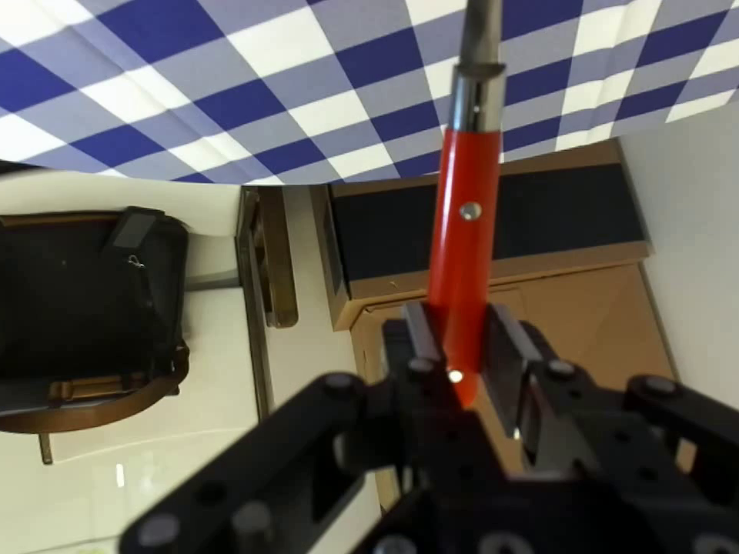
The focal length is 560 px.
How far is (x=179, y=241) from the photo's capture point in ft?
3.39

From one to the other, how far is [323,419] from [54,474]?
1426mm

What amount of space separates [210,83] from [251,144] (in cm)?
7.4

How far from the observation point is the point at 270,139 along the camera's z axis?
1.231ft

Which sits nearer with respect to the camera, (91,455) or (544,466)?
(544,466)

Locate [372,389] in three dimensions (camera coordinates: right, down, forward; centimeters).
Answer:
(0.1, 2.4, 12.1)

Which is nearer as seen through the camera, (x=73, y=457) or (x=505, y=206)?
(x=505, y=206)

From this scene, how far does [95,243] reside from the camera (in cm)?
91.9

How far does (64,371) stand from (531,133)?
811 mm

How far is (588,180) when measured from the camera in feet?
3.34

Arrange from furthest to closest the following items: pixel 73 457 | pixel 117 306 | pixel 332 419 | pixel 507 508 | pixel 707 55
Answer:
1. pixel 73 457
2. pixel 117 306
3. pixel 707 55
4. pixel 332 419
5. pixel 507 508

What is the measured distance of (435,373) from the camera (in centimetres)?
12.6

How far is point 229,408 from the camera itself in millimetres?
1256

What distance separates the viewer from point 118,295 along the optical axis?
0.97 m

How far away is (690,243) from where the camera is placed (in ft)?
3.01

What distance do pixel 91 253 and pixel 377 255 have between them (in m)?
0.47

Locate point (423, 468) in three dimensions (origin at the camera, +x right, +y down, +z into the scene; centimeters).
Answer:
(0.9, 3.1, 9.2)

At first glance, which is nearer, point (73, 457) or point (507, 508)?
point (507, 508)

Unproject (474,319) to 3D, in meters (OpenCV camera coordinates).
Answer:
(0.029, 0.012, 0.158)

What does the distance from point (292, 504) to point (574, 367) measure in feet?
0.25

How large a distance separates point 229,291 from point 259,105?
3.126ft

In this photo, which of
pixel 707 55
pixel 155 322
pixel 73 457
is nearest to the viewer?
pixel 707 55

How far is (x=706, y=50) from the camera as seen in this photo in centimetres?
36.5
